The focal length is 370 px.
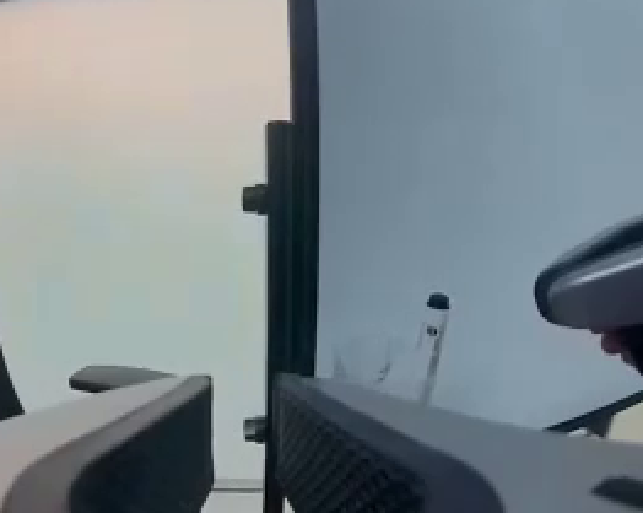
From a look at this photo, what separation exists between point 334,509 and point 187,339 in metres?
1.076

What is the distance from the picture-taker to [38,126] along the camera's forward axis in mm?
842

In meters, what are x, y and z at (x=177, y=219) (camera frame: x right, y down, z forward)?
(-0.400, -0.099, 0.982)

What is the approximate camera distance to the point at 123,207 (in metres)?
0.946

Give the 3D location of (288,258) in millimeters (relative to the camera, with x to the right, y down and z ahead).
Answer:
(-24, 2, 279)

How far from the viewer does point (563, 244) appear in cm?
35.0

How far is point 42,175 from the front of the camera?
877mm

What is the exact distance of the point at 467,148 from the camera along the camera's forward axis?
303 millimetres

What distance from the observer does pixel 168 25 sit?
33.79 inches

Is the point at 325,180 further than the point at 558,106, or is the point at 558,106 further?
the point at 558,106

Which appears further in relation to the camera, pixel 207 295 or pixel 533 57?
pixel 207 295

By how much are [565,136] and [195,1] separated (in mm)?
997

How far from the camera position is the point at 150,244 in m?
0.982

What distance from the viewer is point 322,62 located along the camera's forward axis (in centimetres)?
26.0

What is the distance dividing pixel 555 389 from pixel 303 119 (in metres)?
0.389

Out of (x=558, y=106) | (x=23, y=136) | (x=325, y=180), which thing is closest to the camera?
(x=325, y=180)

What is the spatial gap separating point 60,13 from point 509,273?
126.7cm

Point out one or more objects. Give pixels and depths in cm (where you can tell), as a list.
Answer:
- marker (435, 315)
- whiteboard (523, 65): 30.2 cm
